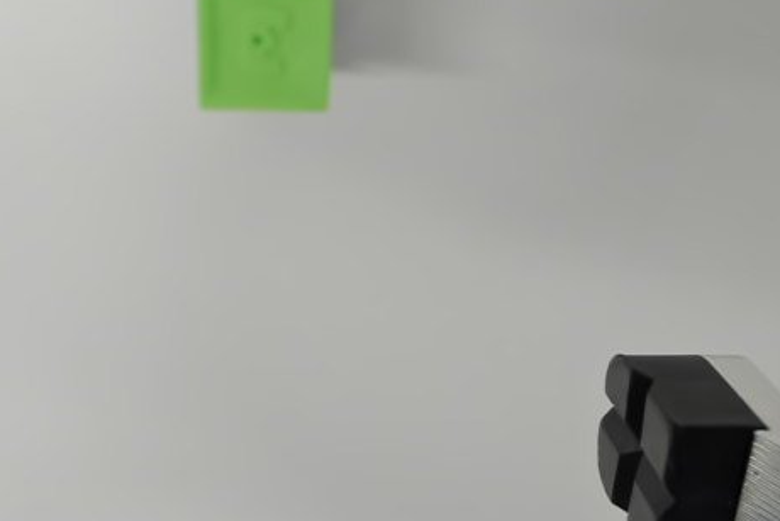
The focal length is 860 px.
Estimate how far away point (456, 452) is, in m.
0.522
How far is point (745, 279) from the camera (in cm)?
49.1
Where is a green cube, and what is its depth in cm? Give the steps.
Position in the image: (265, 16)
Edge pixels: (199, 37), (331, 37)
Span in pixels = 331 - 199 = 132 px
Real span ≈ 5.4 cm
Depth = focal length × real span / span in pixels = 860 × 5.4 / 132 = 35.2 cm
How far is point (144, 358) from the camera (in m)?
0.503
